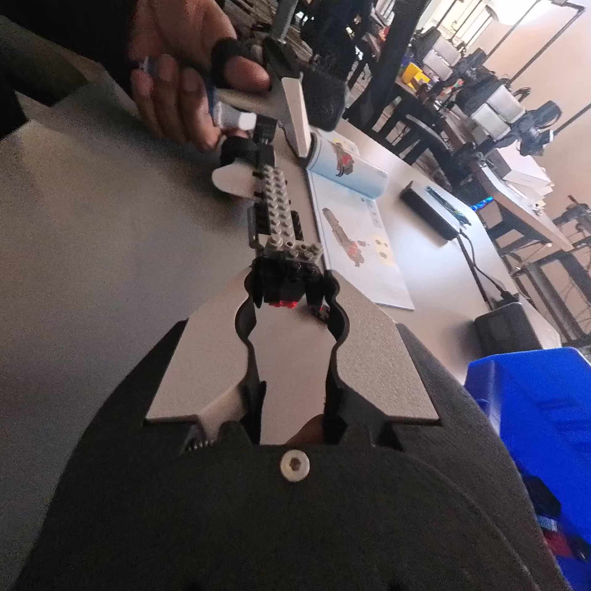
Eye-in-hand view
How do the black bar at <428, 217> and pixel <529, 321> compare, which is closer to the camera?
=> Pixel <529, 321>.
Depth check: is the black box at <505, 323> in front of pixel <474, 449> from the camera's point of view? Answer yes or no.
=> No.
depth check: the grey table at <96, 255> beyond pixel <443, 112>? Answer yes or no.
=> No.
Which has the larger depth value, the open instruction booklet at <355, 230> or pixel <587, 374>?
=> The open instruction booklet at <355, 230>.
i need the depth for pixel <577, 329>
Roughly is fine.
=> 231 cm.
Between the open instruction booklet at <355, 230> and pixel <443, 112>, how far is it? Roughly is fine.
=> 147 cm.
